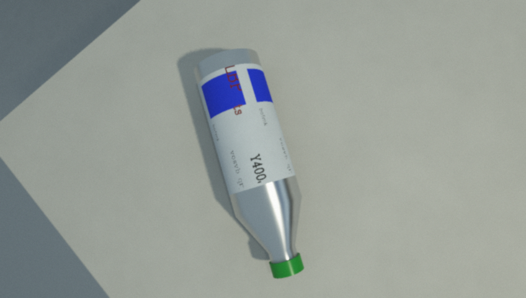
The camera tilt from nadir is 6 degrees.
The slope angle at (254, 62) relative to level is 55 degrees.
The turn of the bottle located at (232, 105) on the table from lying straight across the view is 73 degrees.
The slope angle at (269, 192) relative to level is 10 degrees.
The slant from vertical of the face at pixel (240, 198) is 50 degrees.
